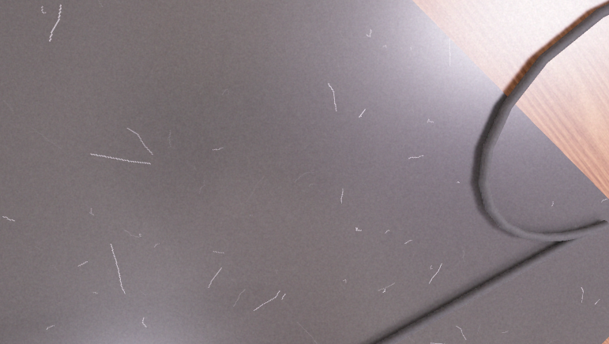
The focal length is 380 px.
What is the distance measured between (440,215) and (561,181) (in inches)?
2.73

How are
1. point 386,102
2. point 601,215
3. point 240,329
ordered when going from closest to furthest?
point 386,102, point 240,329, point 601,215

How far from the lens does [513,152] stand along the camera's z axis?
193mm

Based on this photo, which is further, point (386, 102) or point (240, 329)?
point (240, 329)

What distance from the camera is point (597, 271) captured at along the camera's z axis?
0.234m

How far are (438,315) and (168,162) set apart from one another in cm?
16.5

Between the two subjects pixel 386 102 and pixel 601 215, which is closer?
pixel 386 102

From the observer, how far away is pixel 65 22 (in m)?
0.133

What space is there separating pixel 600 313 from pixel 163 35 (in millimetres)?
300

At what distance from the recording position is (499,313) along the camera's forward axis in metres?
0.229

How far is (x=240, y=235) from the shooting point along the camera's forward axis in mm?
175

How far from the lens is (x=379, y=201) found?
185 millimetres

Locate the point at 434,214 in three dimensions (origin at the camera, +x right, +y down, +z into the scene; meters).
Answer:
(0.066, 0.021, 0.195)

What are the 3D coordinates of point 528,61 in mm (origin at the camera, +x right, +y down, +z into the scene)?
(103, -51, 178)

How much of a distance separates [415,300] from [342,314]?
42 millimetres

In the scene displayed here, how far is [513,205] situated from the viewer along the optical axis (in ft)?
0.668

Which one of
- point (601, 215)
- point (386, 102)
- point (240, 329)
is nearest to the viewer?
point (386, 102)

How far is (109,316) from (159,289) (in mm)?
26

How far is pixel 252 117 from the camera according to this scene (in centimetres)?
15.8

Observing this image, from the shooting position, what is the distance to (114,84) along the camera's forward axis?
14.3cm

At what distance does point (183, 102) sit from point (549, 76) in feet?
0.550

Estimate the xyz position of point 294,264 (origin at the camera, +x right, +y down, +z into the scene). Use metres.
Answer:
(-0.005, 0.045, 0.186)
